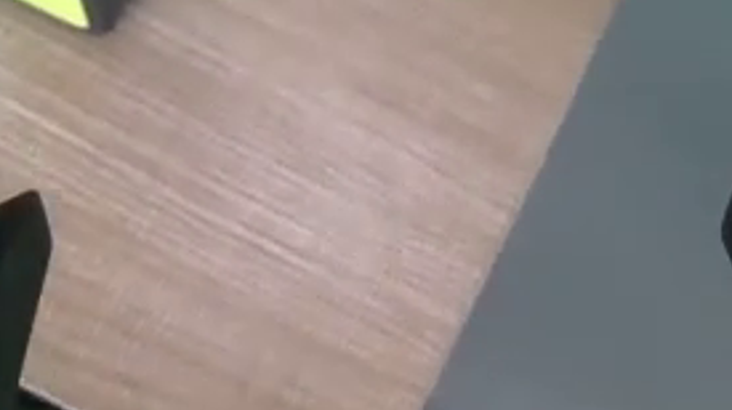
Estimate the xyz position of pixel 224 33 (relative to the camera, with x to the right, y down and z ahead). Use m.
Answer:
(-0.048, -0.058, 0.300)

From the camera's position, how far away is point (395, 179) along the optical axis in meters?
0.297

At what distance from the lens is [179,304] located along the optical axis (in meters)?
0.275

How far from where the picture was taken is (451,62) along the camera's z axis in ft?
1.021

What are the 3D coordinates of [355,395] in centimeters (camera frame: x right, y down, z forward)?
(-0.4, 6.2, 27.8)

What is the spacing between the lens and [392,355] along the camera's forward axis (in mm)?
283

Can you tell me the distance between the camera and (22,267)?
10.6 cm

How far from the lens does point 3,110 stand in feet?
0.921

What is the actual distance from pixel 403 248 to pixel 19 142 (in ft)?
0.427

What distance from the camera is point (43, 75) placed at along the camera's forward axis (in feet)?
0.936

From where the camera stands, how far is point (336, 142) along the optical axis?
0.297 m

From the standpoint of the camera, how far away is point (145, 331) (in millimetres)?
271

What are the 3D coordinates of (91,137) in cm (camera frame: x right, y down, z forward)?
(-9.0, -2.2, 28.3)

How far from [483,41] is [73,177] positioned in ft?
0.488
